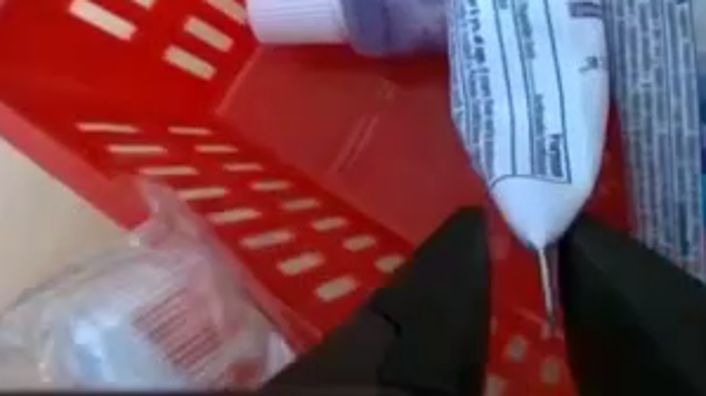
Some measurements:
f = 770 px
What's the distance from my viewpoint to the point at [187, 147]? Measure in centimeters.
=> Close to 14.2 cm.
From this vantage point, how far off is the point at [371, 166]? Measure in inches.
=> 6.2 in, roughly.
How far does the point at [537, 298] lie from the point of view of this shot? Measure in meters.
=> Estimated at 0.144 m.
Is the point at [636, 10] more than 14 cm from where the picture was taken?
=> No.
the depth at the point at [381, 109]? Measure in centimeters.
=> 15.8 cm from the camera.
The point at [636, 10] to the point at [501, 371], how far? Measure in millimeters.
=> That's roughly 60 mm.
